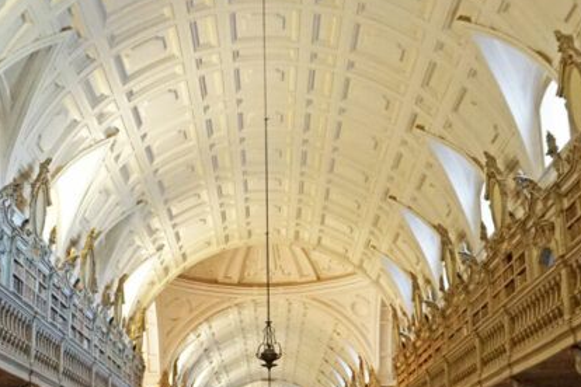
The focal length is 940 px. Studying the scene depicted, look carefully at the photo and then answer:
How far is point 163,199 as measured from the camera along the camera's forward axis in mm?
24871

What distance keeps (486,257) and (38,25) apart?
8.42 m

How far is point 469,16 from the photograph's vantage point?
51.1ft

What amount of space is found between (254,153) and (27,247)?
34.8 feet

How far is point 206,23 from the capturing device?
59.5ft

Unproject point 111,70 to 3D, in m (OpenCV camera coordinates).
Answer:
(-3.39, -2.30, 17.81)

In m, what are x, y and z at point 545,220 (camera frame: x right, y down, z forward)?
(3.11, 0.35, 11.72)

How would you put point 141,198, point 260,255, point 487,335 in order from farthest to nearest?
1. point 260,255
2. point 141,198
3. point 487,335

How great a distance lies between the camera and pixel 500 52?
52.5 feet

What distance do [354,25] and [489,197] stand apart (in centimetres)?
408

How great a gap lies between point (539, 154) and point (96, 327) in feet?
35.0

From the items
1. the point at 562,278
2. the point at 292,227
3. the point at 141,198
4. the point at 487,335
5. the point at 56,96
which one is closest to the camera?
the point at 562,278

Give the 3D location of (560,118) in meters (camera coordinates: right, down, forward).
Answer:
(4.27, -1.17, 15.33)

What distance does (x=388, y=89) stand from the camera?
1951 cm

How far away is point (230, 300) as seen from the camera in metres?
37.4

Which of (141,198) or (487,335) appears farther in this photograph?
(141,198)

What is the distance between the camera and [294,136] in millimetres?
23482

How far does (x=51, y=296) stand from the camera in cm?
1599

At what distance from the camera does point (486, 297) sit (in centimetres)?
1540

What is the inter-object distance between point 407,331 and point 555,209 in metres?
16.4

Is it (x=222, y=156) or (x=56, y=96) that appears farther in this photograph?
(x=222, y=156)

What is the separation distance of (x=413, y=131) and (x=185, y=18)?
5552mm

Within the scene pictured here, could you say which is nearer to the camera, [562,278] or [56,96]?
[562,278]
